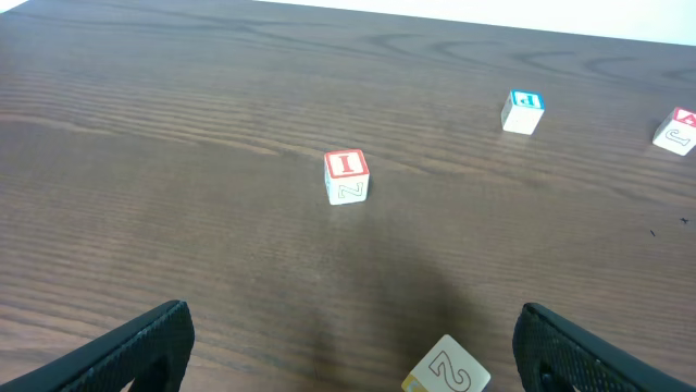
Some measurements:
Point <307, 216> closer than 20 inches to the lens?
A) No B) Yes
B)
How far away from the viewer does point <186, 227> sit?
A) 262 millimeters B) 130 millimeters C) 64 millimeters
A)
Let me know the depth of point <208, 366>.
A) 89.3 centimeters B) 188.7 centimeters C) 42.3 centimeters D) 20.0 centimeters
D)
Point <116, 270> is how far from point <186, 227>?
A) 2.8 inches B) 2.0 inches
B)
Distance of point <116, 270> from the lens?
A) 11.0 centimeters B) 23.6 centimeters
B)
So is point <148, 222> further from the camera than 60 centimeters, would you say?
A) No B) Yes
A)
